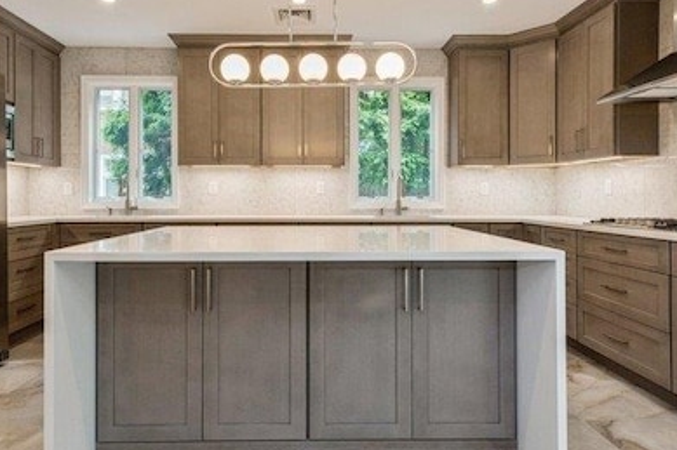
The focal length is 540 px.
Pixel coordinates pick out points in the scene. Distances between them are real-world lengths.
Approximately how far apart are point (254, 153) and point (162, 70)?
128cm

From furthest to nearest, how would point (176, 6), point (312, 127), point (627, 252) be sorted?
1. point (312, 127)
2. point (176, 6)
3. point (627, 252)

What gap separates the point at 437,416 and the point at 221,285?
1.01m

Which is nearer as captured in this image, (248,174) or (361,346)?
(361,346)

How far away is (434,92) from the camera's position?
17.1ft

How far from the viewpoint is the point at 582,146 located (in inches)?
166

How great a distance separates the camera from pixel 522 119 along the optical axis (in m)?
4.76

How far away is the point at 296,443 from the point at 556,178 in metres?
3.98

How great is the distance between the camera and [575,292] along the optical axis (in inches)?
151

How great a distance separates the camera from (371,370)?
222 centimetres

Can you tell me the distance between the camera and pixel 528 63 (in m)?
4.70

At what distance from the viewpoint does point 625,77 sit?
12.4 ft

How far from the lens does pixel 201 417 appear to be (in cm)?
218

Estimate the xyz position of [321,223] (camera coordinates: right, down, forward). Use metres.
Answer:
(-0.16, -0.02, 4.71)

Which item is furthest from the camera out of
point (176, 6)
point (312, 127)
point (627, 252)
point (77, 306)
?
point (312, 127)

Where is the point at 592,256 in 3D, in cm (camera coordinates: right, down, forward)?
(161, 19, 359)

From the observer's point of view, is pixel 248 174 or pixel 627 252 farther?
pixel 248 174

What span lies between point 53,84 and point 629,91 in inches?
180

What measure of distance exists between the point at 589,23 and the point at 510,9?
57cm

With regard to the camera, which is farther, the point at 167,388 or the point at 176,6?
the point at 176,6

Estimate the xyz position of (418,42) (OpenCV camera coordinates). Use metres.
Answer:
(0.74, -1.71, 4.99)

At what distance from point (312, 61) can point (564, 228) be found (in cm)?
231

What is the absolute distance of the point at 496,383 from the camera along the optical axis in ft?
7.38
